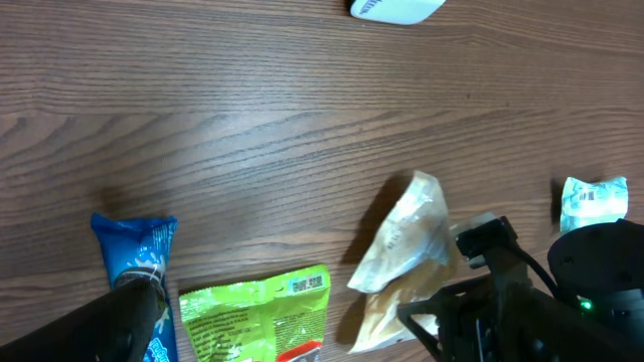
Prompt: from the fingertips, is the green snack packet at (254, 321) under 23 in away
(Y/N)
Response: Y.

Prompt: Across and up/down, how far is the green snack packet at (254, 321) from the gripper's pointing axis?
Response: Left 2.5 in / down 6.9 in.

